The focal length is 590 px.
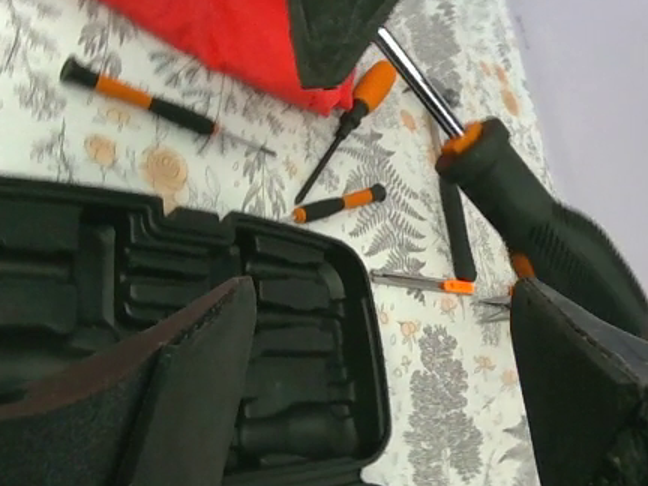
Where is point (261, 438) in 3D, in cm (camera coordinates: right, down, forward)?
(-3.2, 10.4, 32.0)

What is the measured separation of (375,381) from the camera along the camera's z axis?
0.373 meters

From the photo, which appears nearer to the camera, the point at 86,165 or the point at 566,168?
the point at 86,165

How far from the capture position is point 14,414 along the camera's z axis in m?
0.066

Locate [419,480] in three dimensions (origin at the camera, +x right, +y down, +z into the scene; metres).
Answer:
(0.066, 0.164, 0.407)

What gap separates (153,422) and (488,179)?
116mm

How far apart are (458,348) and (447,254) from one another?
0.281 feet

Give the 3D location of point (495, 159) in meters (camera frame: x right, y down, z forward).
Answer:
(0.050, -0.024, 0.166)

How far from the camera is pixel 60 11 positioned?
1.154 feet

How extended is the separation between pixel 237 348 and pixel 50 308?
0.555 ft

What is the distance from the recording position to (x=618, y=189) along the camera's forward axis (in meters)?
0.674

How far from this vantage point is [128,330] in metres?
0.299

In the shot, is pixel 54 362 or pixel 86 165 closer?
pixel 54 362

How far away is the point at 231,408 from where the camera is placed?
13.1cm

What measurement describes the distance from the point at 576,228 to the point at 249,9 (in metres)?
0.316

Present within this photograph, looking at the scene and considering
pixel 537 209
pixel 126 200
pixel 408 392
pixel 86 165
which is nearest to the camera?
pixel 537 209

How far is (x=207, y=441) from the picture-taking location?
11.4cm

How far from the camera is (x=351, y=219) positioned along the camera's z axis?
0.454 m

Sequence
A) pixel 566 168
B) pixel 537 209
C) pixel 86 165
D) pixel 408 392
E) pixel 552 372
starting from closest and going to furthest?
pixel 552 372 → pixel 537 209 → pixel 86 165 → pixel 408 392 → pixel 566 168

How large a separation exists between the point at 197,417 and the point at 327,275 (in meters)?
0.289

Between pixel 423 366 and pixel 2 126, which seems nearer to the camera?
pixel 2 126

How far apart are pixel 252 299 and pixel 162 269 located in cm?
17.1

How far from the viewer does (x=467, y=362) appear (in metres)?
0.485
